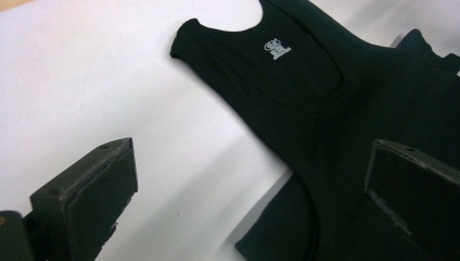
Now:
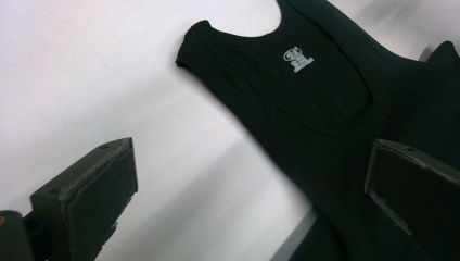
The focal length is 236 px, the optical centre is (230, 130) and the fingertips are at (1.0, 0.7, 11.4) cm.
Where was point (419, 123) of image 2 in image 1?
[383, 99]
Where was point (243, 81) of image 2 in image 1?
[228, 67]
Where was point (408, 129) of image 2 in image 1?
[371, 104]
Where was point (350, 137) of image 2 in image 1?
[322, 112]
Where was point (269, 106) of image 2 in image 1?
[250, 87]
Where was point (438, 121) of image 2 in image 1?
[401, 97]
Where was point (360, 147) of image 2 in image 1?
[330, 120]
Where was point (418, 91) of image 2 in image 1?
[385, 73]
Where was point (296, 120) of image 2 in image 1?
[274, 99]
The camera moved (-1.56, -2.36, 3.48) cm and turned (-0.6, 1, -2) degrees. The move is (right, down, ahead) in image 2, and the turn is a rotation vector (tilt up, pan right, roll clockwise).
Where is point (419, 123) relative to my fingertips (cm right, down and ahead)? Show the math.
Match in image 1: (383, 99)
Lens distortion: small
With the camera's turn undone = (383, 99) rotated by (0.6, -1, 2) degrees = (378, 102)
Parallax in x = 378 - 419 = -41 px
Pixels from centre = 378 - 230 = 148 px
Depth = (focal length · move right - pixels from centre · move ahead) / parallax = (236 · (-1.56) - 148 · 3.48) / (-41) = (-368.16 - 515.04) / (-41) = -883.2 / (-41) = 21.5 cm
Right of the camera ≈ 17.4 cm
Down from the camera ≈ -0.7 cm
Offset = (right, down, depth) - fingertips = (17.4, -0.7, 21.5) - (1.0, 0.7, 11.4) = (16.4, -1.4, 10.1) cm
If I closed now, would that point be between the fingertips? no
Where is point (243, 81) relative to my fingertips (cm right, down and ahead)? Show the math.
Match in image 1: (228, 67)
Lens distortion: small
With the camera's turn undone = (228, 67) rotated by (0.6, -1, 2) degrees = (226, 64)
Parallax in x = 226 - 243 = -17 px
Pixels from centre = 226 - 230 = -4 px
Depth = (focal length · move right - pixels from centre · move ahead) / parallax = (236 · (-1.56) - (-4) · 3.48) / (-17) = (-368.16 - (-13.92)) / (-17) = -354.24 / (-17) = 20.8 cm
Right of the camera = (x - centre x) · depth / focal length = (243 - 230) · 20.8 / 236 = 1.1 cm
Down from the camera = (y - centre y) · depth / focal length = (81 - 130) · 20.8 / 236 = -4.3 cm
Offset = (right, down, depth) - fingertips = (1.1, -4.3, 20.8) - (1.0, 0.7, 11.4) = (0.1, -5.0, 9.4) cm
If I closed now, would that point be between the fingertips? no
